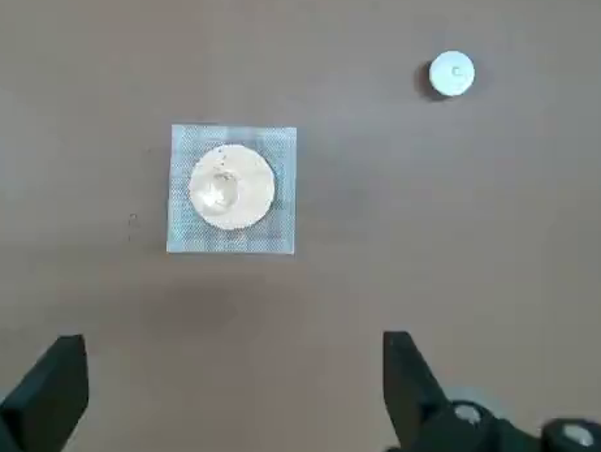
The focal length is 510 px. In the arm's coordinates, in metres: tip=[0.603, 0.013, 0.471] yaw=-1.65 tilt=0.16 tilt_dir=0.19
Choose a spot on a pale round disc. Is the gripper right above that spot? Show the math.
Pale round disc: at (232, 180)
Going straight down, the gripper lands at: (274, 227)
Error right in the picture ≈ -0.041 m
Error up in the picture ≈ 0.047 m
Picture right, in the arm's axes = (cos(yaw), sin(yaw)) = (cos(-1.65), sin(-1.65)) = (-0.079, -0.997)
Picture up, in the arm's axes = (-sin(yaw), cos(yaw)) = (0.997, -0.079)
Move = error right × picture right + error up × picture up = -0.041 × (-0.079, -0.997) + 0.047 × (0.997, -0.079) = (0.050, 0.037) m
Goal = tip + move = (0.603, 0.013) + (0.050, 0.037) = (0.653, 0.050) m
Distance to move = √(0.050² + 0.037²) = 0.062 m
Lined up (within 0.02 m)? 0.062 ≥ 0.02, so no
